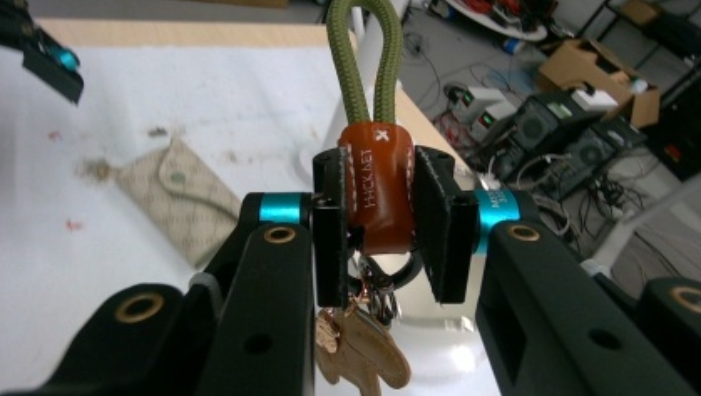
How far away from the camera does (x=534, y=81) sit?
90.86 inches

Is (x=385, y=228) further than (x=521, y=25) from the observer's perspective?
No

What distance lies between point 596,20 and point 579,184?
174.7 centimetres

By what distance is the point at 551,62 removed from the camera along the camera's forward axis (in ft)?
7.043

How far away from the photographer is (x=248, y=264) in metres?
0.062

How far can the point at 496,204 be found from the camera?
0.084 meters

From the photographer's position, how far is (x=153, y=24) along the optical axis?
1.498 ft

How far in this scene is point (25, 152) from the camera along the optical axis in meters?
0.292

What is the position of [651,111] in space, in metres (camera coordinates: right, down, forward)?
(1.722, -0.498, 2.063)

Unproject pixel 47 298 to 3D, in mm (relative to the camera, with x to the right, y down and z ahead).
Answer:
(-196, 65, 234)

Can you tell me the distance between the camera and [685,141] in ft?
6.822

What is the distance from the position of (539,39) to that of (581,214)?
1.527m

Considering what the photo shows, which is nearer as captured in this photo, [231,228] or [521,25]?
[231,228]

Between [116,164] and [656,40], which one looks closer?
[116,164]

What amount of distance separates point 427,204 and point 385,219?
0.013 meters

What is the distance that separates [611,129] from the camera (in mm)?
1429

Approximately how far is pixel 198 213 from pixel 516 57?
2694mm

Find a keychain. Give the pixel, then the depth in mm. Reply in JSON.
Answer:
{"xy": [377, 187], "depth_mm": 103}
